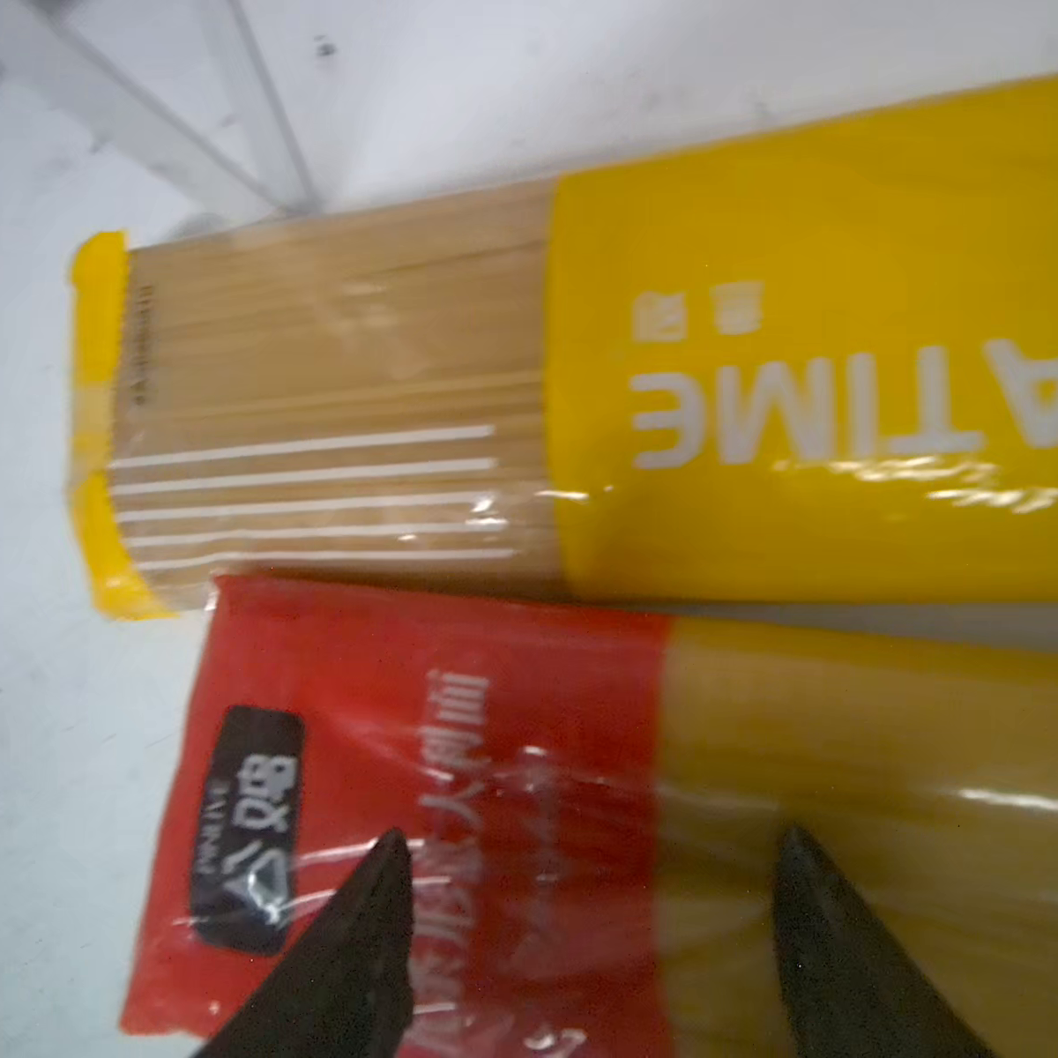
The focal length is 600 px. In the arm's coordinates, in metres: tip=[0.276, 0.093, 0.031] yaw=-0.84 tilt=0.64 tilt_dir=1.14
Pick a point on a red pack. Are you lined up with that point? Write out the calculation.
Red pack: at (482, 733)
Going straight down, the gripper lands at: (586, 859)
Error right in the picture ~ -0.017 m
Error up in the picture ~ 0.018 m
Picture right, in the arm's axes = (cos(yaw), sin(yaw)) = (cos(-0.84), sin(-0.84)) = (0.667, -0.745)
Picture up, in the arm's axes = (-sin(yaw), cos(yaw)) = (0.745, 0.667)
Move = error right * picture right + error up * picture up = -0.017 * (0.667, -0.745) + 0.018 * (0.745, 0.667) = (0.002, 0.025) m
Target = tip + move = (0.276, 0.093) + (0.002, 0.025) = (0.278, 0.118) m
Length of the move = sqrt(0.002**2 + 0.025**2) = 0.025 m
Lined up (within 0.02 m)? 0.025 >= 0.02, so no
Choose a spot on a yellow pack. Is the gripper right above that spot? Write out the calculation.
Yellow pack: at (941, 367)
Going straight down, the gripper lands at: (586, 859)
Error right in the picture ~ 0.054 m
Error up in the picture ~ 0.070 m
Picture right, in the arm's axes = (cos(yaw), sin(yaw)) = (cos(-0.84), sin(-0.84)) = (0.667, -0.745)
Picture up, in the arm's axes = (-sin(yaw), cos(yaw)) = (0.745, 0.667)
Move = error right * picture right + error up * picture up = 0.054 * (0.667, -0.745) + 0.070 * (0.745, 0.667) = (0.088, 0.006) m
Target = tip + move = (0.276, 0.093) + (0.088, 0.006) = (0.364, 0.099) m
Length of the move = sqrt(0.088**2 + 0.006**2) = 0.088 m
Lined up (within 0.02 m)? 0.088 >= 0.02, so no
